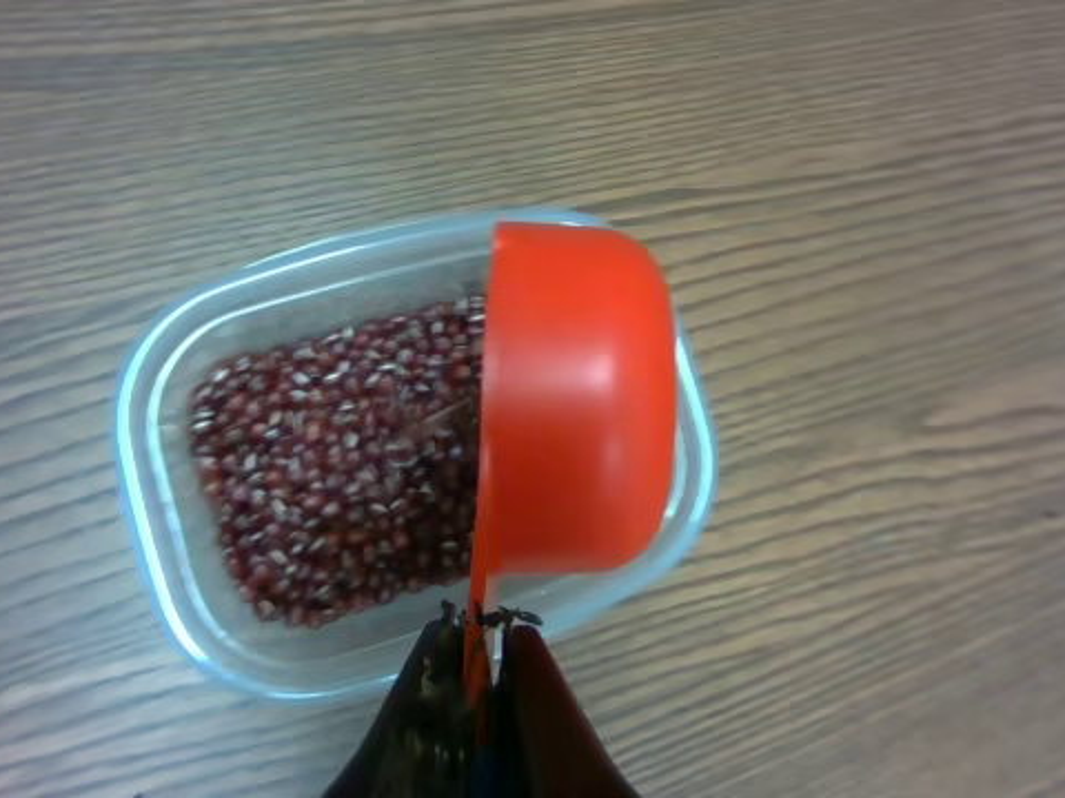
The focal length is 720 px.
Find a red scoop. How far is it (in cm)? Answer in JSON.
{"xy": [573, 422], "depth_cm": 10.0}
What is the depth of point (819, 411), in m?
0.304
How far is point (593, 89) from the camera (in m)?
0.302
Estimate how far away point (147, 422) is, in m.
0.182
